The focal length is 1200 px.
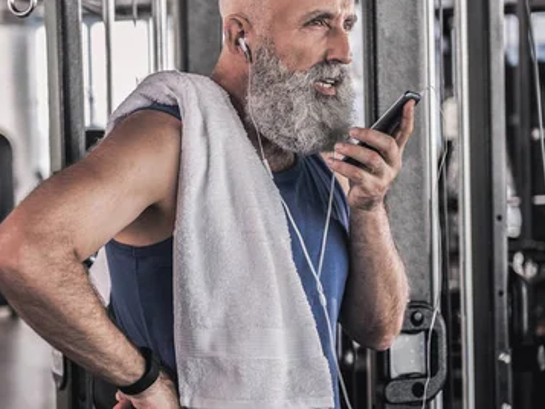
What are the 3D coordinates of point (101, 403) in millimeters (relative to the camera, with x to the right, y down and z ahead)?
(-312, 363, 2179)

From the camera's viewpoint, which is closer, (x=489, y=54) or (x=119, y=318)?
(x=119, y=318)

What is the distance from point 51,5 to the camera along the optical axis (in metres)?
2.25

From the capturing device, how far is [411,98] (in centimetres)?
172

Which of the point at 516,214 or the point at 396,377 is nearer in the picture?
the point at 396,377

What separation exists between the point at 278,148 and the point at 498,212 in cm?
132

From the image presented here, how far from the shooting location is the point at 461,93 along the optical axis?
279 centimetres

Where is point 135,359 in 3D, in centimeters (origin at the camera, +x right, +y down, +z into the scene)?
(-19, 21, 162)

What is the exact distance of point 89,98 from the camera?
3.56m

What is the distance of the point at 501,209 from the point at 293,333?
143cm

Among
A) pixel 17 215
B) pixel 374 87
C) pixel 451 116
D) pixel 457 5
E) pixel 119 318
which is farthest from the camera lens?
pixel 451 116

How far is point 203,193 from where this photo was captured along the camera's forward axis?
1.67m

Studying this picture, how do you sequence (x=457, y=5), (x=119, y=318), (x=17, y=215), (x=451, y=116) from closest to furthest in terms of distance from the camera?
(x=17, y=215), (x=119, y=318), (x=457, y=5), (x=451, y=116)

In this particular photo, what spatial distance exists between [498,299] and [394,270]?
1.17 meters

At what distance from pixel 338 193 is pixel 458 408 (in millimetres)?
3847

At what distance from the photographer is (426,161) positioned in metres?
2.20

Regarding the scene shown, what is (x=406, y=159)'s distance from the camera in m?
2.17

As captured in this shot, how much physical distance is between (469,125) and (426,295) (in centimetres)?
106

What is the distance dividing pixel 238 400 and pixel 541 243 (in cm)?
441

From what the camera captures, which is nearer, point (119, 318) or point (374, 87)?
point (119, 318)

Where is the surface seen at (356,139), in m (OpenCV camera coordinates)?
(0.12, -0.09, 1.69)

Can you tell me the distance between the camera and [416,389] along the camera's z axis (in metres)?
2.18

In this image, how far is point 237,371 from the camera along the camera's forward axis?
1.67 meters
